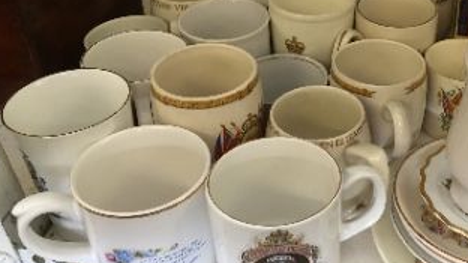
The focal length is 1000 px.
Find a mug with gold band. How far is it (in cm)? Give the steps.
Position in the image: (209, 93)
Endpoints: (155, 65), (261, 122)
Span in the image = sqrt((261 - 155)^2 + (122 - 65)^2) = 120 px
Real span: about 7.9 cm
Distance = focal length * real span / span in the image = 1000 * 7.9 / 120 = 65.8 cm
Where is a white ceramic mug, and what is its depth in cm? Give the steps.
Position in the image: (134, 215)
Endpoints: (17, 218), (206, 212)
Span in the image = sqrt((206 - 17)^2 + (218 - 212)^2) = 189 px
Real span: about 11.5 cm
Distance = focal length * real span / span in the image = 1000 * 11.5 / 189 = 60.8 cm
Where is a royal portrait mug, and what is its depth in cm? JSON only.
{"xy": [284, 223], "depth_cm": 59.0}
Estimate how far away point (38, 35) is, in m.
0.719
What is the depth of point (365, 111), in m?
0.665
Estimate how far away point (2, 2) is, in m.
0.688
